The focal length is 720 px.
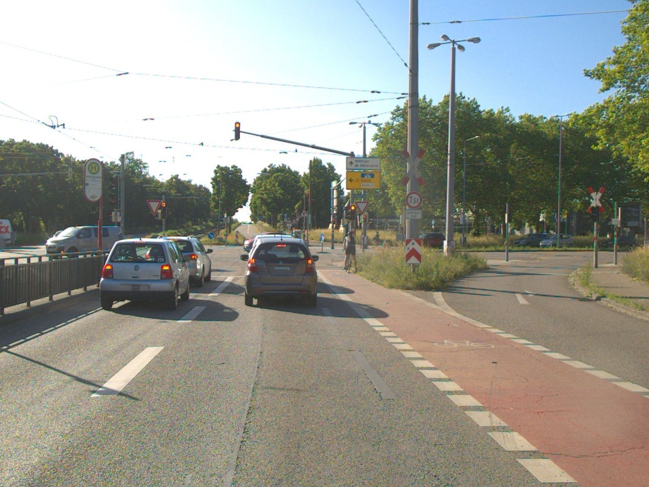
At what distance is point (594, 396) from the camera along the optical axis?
24.1ft

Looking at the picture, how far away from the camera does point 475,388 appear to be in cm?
766

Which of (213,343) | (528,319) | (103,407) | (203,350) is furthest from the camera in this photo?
(528,319)

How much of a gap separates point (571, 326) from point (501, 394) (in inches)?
271

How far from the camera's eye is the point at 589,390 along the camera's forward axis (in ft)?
25.2

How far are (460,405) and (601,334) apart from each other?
6.70m

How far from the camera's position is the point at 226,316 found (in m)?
14.0

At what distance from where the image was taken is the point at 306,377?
795 cm

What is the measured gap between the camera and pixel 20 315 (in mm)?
12641

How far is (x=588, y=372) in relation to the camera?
882cm

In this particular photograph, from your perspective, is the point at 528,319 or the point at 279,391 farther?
the point at 528,319

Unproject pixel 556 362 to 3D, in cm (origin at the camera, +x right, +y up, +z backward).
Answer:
(299, -147, -941)

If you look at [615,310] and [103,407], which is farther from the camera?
[615,310]

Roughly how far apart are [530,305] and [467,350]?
8434mm

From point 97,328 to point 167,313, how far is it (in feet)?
8.77

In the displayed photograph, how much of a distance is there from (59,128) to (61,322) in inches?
577

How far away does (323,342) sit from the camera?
1078cm

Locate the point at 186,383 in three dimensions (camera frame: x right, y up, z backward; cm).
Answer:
(-146, -141, -757)

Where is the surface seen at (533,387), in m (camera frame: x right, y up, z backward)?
(2.23, -1.47, -7.76)

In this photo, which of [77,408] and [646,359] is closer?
[77,408]

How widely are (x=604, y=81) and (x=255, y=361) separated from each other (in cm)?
2842

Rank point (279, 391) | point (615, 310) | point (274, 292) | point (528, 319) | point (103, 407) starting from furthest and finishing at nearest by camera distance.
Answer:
point (615, 310) → point (274, 292) → point (528, 319) → point (279, 391) → point (103, 407)

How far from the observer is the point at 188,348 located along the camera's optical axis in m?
9.82
